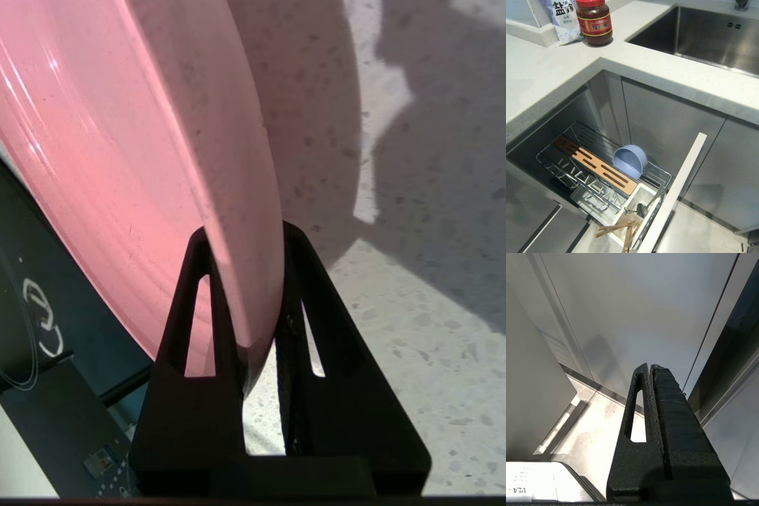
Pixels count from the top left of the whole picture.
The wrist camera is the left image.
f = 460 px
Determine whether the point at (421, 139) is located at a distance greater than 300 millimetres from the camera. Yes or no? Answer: No.
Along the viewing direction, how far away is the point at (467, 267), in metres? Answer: 0.129 metres.
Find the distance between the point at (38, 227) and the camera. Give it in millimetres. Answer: 262 millimetres.
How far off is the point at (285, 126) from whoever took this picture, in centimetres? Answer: 14.6 centimetres.
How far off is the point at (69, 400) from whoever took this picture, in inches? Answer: 12.9 inches.
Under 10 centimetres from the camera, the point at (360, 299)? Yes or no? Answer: No.
